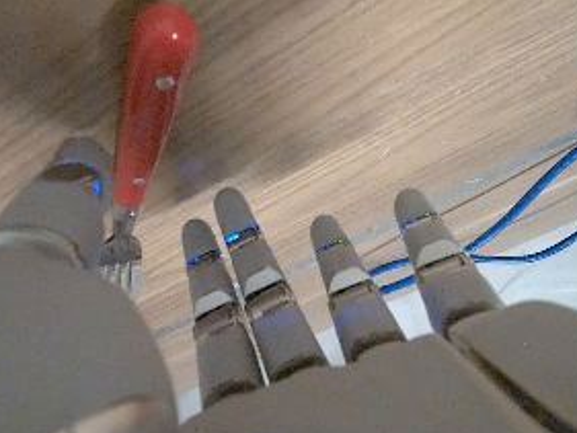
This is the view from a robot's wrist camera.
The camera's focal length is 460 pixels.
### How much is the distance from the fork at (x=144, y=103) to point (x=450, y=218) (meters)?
0.308 m

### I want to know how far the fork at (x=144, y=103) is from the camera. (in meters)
0.136 m

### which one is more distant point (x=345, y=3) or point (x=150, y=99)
point (x=345, y=3)

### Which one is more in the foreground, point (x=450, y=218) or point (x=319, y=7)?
point (x=319, y=7)

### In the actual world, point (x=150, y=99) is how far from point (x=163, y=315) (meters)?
0.226 m

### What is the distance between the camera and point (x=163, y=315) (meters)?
0.330 m

